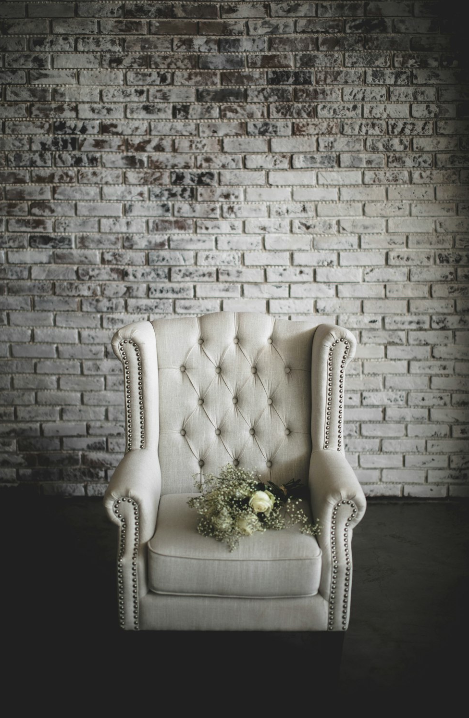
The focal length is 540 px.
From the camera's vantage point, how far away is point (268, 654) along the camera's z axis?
164 centimetres

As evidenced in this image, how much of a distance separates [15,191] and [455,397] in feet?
7.94

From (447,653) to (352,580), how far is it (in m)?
0.48

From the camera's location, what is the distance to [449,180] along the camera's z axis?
104 inches

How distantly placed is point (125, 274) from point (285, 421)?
1.22 meters

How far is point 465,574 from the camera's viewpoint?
6.85ft

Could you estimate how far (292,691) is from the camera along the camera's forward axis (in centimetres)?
148

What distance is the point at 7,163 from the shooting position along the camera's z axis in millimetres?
2647

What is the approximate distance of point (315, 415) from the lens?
1880 mm

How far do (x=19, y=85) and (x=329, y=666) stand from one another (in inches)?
109

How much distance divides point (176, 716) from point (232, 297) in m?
1.80

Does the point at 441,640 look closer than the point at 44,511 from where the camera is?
Yes

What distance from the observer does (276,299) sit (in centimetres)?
269

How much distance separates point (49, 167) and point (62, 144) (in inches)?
4.8

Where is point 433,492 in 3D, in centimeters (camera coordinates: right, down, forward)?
(102, 68, 277)

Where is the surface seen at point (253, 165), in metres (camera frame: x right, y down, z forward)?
(0.09, -0.94, 2.63)

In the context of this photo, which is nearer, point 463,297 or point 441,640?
point 441,640

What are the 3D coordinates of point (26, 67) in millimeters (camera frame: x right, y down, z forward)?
(-999, -1403, 2613)

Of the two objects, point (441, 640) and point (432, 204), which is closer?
point (441, 640)

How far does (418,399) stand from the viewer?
274 cm

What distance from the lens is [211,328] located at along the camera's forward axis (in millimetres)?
1979
